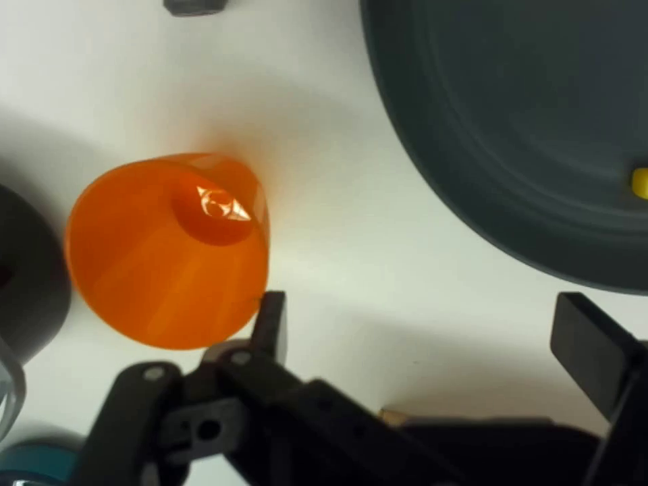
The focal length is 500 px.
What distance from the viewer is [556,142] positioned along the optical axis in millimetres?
213

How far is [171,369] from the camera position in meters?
0.111

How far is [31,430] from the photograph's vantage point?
1.050 ft

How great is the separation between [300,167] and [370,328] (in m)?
0.099

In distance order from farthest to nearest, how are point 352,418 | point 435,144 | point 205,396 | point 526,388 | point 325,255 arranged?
point 526,388, point 325,255, point 435,144, point 205,396, point 352,418

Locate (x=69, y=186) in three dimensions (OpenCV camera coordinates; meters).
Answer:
(-0.130, -0.029, 0.254)

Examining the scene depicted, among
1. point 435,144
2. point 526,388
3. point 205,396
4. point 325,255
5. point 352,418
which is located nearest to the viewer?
point 352,418

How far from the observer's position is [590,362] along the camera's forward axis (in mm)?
137

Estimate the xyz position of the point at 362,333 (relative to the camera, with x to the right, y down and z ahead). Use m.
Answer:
(0.022, 0.051, 0.278)

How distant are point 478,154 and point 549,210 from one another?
3.9cm

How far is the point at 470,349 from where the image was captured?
27.8 cm

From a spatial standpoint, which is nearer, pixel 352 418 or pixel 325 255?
pixel 352 418

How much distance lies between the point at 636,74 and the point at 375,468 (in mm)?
208

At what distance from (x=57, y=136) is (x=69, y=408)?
17.3cm

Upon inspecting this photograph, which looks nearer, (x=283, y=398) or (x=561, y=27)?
(x=283, y=398)

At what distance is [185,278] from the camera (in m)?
0.234

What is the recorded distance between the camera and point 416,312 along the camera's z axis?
0.888 feet

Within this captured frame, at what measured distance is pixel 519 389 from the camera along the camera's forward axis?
0.287 m

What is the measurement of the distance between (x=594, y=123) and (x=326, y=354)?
177mm

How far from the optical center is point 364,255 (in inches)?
10.22

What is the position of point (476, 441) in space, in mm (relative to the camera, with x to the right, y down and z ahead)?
(28, 36, 91)

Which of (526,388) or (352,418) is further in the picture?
(526,388)

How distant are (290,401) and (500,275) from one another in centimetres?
19.4
